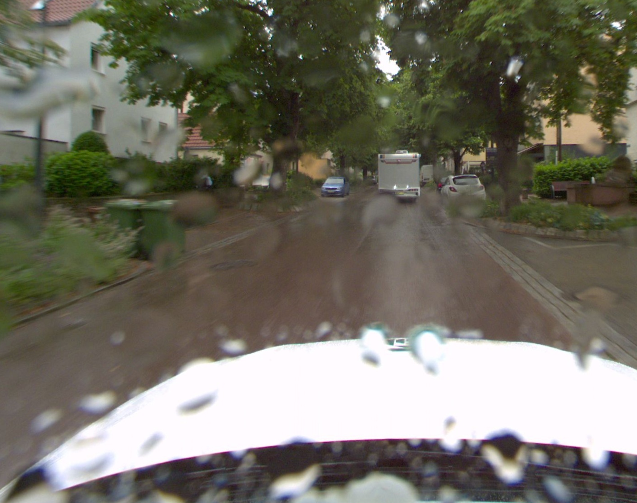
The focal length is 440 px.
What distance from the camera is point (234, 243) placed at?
10.8 meters

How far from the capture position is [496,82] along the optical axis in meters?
11.9

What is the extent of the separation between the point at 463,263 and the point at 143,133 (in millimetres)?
20779

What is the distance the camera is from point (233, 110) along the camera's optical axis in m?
19.3

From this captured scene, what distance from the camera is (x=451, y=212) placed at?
1642 cm

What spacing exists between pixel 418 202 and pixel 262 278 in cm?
1656

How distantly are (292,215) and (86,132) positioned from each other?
9.23 meters

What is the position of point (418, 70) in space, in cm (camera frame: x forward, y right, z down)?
(1165, 287, -504)

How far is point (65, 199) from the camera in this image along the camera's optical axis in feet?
48.5

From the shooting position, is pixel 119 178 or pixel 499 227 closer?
pixel 499 227

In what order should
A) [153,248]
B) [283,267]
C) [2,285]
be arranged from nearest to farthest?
1. [2,285]
2. [283,267]
3. [153,248]

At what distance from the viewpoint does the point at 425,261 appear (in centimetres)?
742

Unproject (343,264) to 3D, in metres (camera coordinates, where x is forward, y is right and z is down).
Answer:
(7.70, 0.49, 0.20)

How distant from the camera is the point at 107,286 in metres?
7.19

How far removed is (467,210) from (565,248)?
6577 mm

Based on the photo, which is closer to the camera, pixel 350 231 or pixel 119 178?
pixel 350 231

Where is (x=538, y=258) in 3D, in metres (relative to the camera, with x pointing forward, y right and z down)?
(7.25, 3.85, 0.16)

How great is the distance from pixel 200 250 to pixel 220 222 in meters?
5.73

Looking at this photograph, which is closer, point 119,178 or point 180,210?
point 180,210

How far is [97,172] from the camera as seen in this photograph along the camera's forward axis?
15276mm

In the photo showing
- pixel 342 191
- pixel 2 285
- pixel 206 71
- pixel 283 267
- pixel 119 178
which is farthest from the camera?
pixel 342 191

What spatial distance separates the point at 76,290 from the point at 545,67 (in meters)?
10.6

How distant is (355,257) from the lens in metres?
8.24
